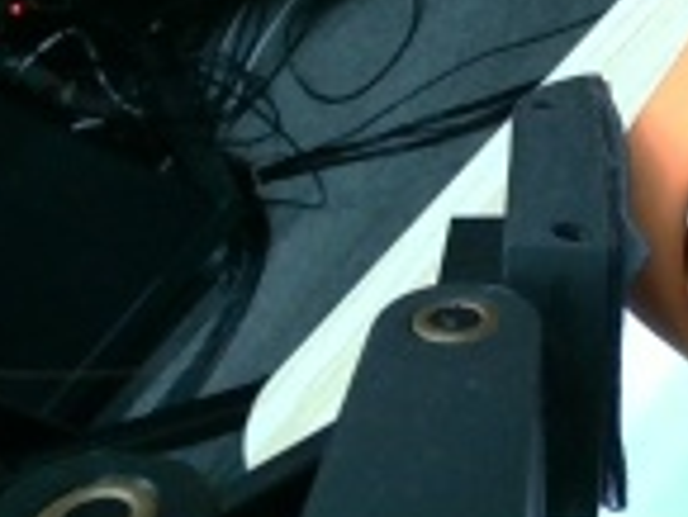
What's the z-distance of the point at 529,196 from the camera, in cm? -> About 8.7 cm from the camera.
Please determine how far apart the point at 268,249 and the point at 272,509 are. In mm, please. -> Roughly 1482 mm in a straight line.
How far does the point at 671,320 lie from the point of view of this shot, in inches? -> Maybe 3.9 in.
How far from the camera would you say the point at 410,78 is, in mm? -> Approximately 1481 mm.
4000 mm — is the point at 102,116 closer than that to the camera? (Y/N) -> Y
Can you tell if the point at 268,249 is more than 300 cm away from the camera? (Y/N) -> N
